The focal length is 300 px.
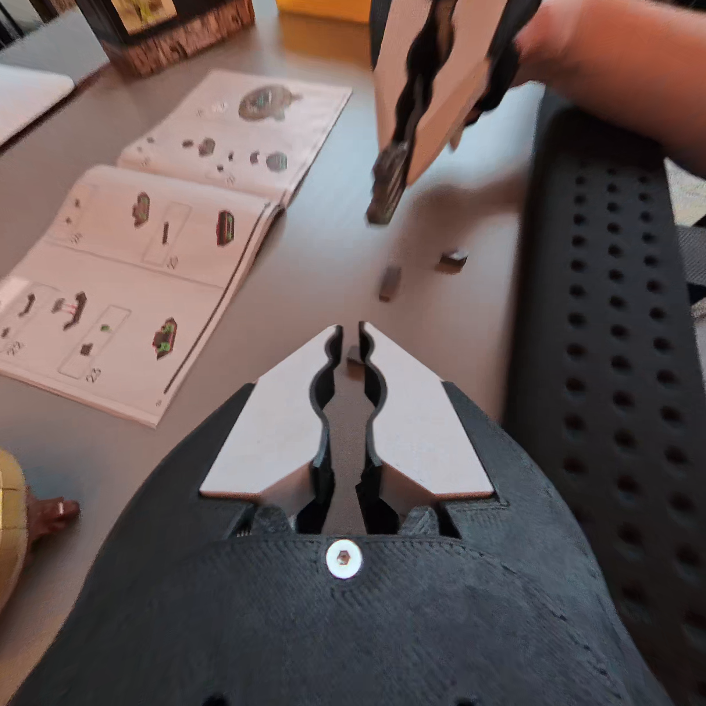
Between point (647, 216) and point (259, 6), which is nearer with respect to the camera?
point (647, 216)

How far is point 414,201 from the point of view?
0.834 feet

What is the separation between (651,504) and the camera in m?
0.135

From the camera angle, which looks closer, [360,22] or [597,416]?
[597,416]

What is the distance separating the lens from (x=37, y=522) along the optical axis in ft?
0.459

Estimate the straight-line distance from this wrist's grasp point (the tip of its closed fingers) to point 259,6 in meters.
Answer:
0.585

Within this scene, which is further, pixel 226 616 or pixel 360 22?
pixel 360 22

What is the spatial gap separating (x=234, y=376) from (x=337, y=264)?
0.111 meters

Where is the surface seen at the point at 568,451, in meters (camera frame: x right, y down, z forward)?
(0.106, 0.048, 0.146)

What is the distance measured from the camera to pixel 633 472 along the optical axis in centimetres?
14.1

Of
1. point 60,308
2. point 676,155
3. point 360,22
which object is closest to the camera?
point 60,308

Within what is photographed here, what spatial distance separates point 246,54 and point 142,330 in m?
0.396

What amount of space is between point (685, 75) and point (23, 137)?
585 mm

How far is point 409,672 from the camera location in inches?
1.54

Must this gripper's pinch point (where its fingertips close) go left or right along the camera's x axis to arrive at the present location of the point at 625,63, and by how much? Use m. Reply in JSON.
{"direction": "right", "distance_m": 0.200}

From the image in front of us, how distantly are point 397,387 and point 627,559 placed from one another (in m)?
0.133

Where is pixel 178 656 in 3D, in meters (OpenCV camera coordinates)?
(-0.024, 0.041, 0.041)

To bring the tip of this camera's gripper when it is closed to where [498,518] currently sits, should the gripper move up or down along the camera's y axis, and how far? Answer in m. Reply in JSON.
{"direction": "down", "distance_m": 0.047}

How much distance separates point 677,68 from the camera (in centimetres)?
21.0

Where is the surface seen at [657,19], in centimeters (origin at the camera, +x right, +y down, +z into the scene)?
(20.9, -22.9, 20.4)

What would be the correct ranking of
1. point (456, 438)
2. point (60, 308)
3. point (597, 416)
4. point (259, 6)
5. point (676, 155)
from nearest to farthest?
point (456, 438)
point (597, 416)
point (60, 308)
point (676, 155)
point (259, 6)

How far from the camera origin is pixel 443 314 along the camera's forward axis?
0.206 m

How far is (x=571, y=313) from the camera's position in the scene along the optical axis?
0.586 ft

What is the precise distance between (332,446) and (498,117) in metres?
0.362

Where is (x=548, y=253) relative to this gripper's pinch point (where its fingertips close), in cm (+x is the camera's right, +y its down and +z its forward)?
(13.2, -5.2, 4.6)

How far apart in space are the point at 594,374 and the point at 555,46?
23.2cm

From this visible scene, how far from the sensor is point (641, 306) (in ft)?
0.589
